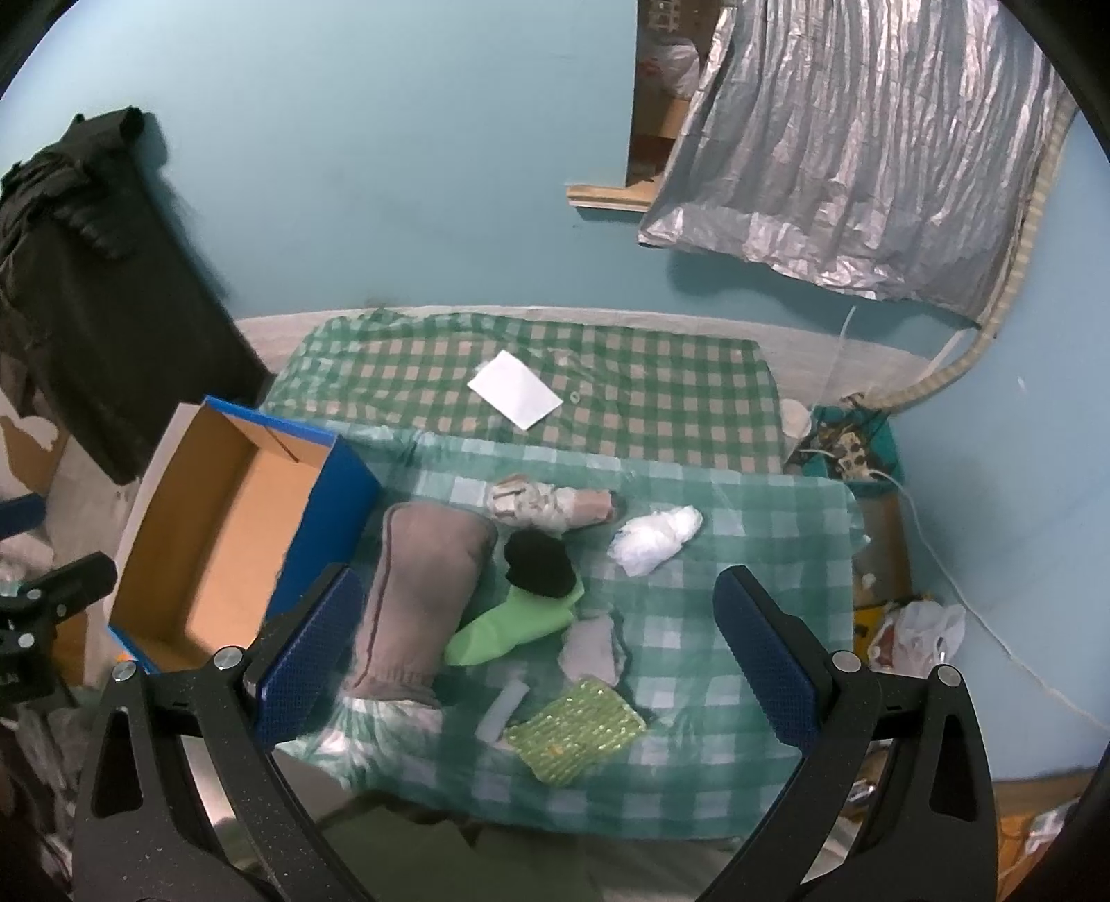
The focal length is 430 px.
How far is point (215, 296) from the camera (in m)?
0.94
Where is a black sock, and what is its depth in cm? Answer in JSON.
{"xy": [538, 566], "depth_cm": 36.9}
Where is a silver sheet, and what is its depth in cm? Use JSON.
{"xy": [847, 153], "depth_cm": 44.5}
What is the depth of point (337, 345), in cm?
100.6
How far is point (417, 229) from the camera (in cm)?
78.9
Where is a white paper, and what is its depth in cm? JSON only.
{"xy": [515, 397], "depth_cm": 89.9}
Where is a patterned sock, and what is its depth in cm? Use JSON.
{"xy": [542, 507], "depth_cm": 38.9}
